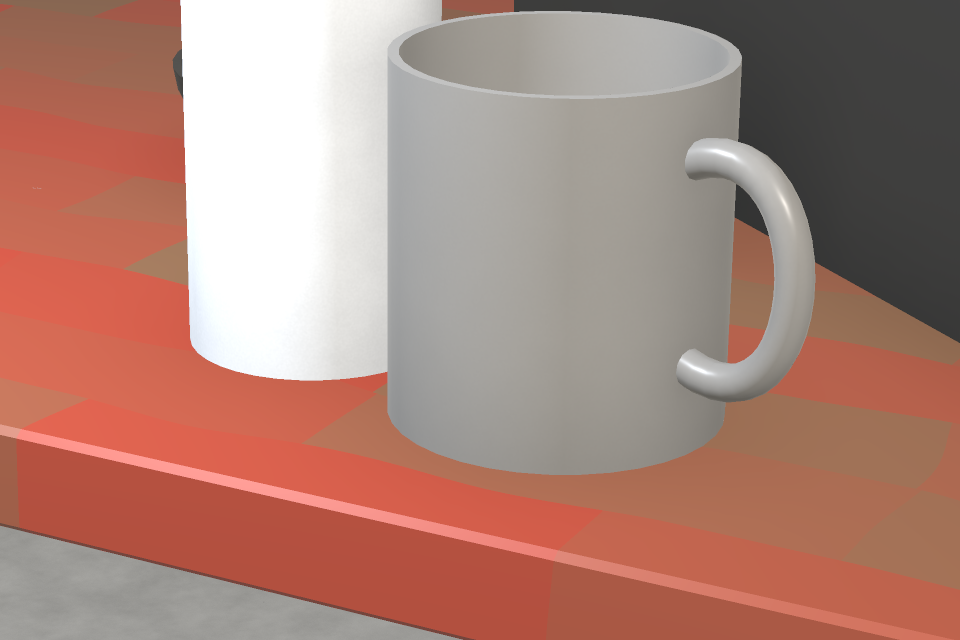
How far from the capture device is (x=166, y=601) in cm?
270.4

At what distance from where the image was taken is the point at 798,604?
1.942 ft

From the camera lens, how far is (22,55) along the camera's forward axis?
1.055m

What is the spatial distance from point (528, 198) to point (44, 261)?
0.760 feet

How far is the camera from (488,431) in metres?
0.660

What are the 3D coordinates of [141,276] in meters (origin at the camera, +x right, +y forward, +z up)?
(-0.105, 0.800, 0.013)

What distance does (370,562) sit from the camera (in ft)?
2.106

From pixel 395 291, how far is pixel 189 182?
3.28 inches

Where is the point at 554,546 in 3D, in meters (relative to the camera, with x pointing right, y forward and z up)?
(0.018, 0.619, -0.054)

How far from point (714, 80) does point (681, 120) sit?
1.5cm

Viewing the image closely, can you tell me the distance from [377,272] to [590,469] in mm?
94

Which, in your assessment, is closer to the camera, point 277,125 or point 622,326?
point 622,326

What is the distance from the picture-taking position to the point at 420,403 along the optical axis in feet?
2.205

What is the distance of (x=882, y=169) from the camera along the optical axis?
77.8 centimetres

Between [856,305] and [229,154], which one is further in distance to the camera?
[856,305]

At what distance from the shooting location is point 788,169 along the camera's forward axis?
0.828 metres

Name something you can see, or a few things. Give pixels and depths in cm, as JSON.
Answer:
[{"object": "mug", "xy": [575, 241], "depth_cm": 63.8}]

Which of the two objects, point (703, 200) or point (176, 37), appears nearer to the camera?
point (703, 200)
